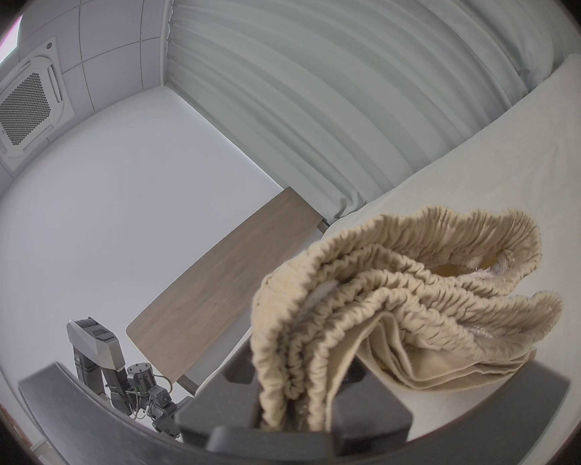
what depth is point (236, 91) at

About 1033 mm.

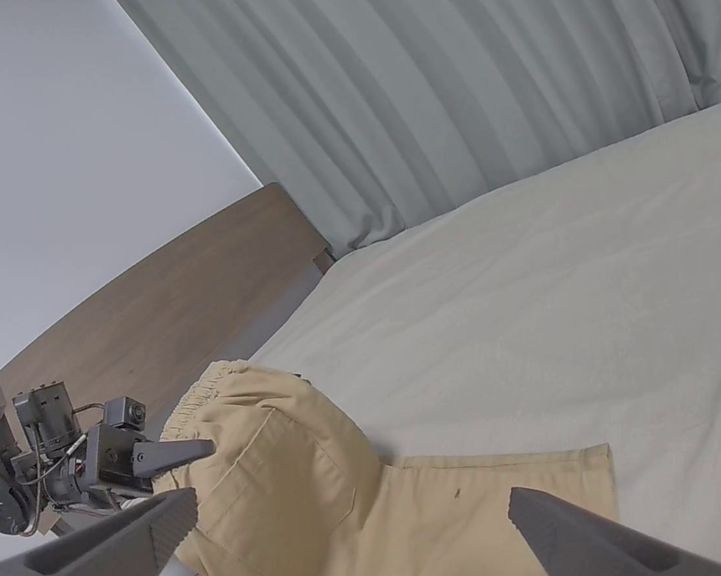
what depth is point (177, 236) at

About 1167 mm.

